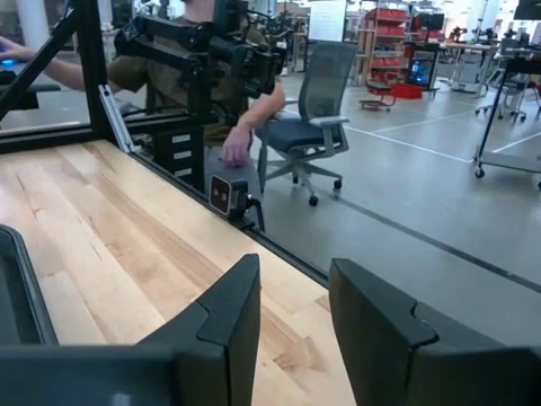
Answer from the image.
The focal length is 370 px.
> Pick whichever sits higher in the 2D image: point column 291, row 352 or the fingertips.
The fingertips
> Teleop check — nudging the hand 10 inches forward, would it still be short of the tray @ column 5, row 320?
No
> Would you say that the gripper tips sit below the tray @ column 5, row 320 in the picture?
No
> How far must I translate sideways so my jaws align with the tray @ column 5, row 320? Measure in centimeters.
22.6 centimeters to the left
